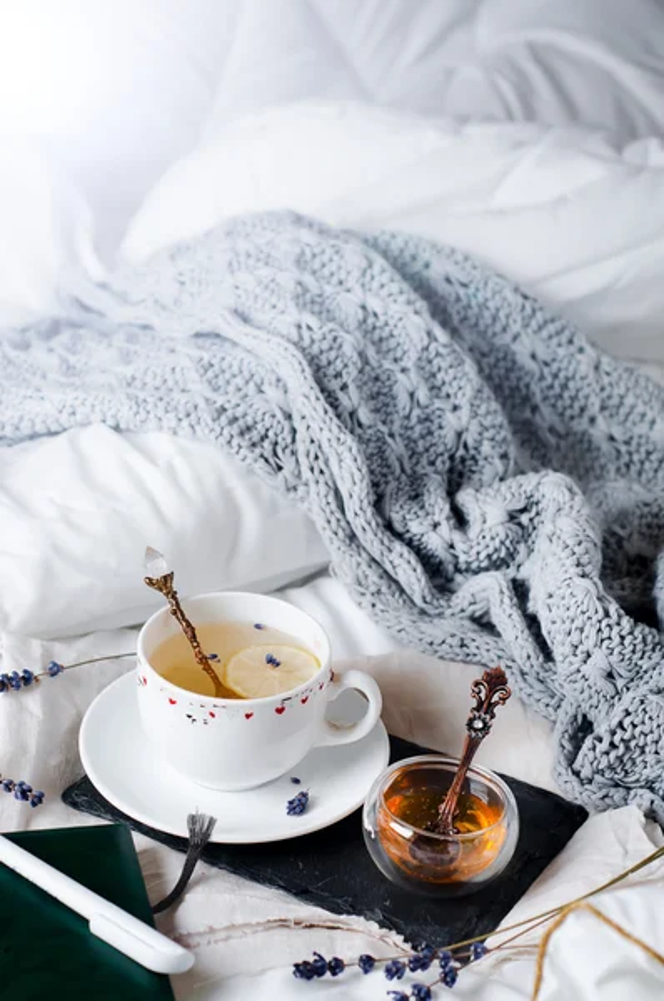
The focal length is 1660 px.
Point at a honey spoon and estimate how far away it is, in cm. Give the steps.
Pixel: (474, 738)
Edges: (431, 863), (499, 668)
Size in pixels = sqrt((499 - 431)^2 + (863 - 668)^2) = 207 px
Physical size: about 9.9 cm
Distance = focal length * physical size / size in pixels = 1660 * 9.9 / 207 = 79.4 cm
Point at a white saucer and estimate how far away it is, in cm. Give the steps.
Pixel: (232, 809)
Edges: (82, 759), (366, 793)
Size in pixels = sqrt((366 - 82)^2 + (793 - 759)^2) = 286 px
Physical size: about 14.5 cm
Distance = focal length * physical size / size in pixels = 1660 * 14.5 / 286 = 84.2 cm
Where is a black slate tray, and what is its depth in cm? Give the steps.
Pixel: (362, 883)
Edges: (62, 798), (538, 873)
Size in pixels = sqrt((538 - 62)^2 + (873 - 798)^2) = 482 px
Physical size: about 23.6 cm
Distance = focal length * physical size / size in pixels = 1660 * 23.6 / 482 = 81.3 cm
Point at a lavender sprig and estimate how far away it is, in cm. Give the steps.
Pixel: (402, 966)
Edges: (294, 973), (486, 955)
Size in pixels = sqrt((486 - 294)^2 + (973 - 955)^2) = 193 px
Physical size: about 8.7 cm
Distance = focal length * physical size / size in pixels = 1660 * 8.7 / 193 = 74.8 cm
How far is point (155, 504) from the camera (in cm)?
100.1
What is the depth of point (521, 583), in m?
1.025
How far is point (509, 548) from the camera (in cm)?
104.1
